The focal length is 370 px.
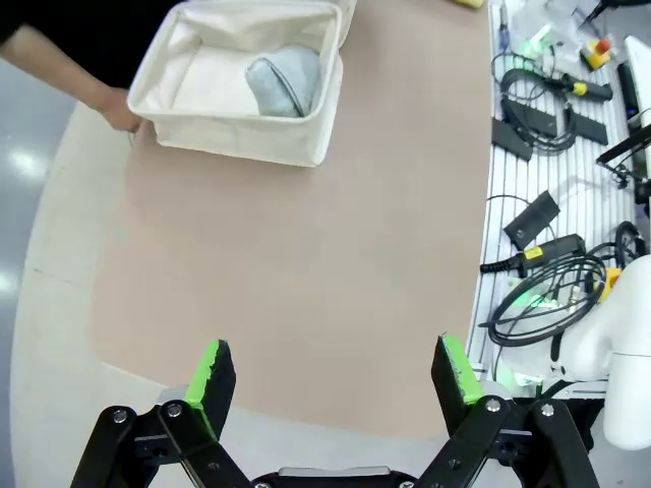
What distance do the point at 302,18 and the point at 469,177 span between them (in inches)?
14.30

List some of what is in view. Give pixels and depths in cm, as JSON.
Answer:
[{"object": "rail", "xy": [550, 234], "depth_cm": 69.1}]

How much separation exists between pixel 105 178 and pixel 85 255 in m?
0.376

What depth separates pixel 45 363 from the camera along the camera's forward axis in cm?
135.8

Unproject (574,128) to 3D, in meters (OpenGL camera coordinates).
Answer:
(0.581, 0.324, -0.712)

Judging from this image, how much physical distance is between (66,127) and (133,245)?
5.406 feet

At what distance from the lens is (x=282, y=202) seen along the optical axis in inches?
21.27

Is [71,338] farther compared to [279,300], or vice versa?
[71,338]

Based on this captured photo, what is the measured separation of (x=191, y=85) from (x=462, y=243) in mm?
519

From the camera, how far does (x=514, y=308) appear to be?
0.653 m

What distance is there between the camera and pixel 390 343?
52.4 centimetres

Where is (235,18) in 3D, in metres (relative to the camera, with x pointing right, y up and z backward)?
(-0.153, 0.384, -0.476)

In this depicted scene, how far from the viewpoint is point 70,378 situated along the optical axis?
1359 mm

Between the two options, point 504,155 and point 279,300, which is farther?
point 504,155

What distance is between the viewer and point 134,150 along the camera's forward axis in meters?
0.538

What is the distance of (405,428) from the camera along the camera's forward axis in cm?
51.0

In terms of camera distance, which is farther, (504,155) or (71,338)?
(71,338)

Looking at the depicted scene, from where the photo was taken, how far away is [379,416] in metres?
0.511
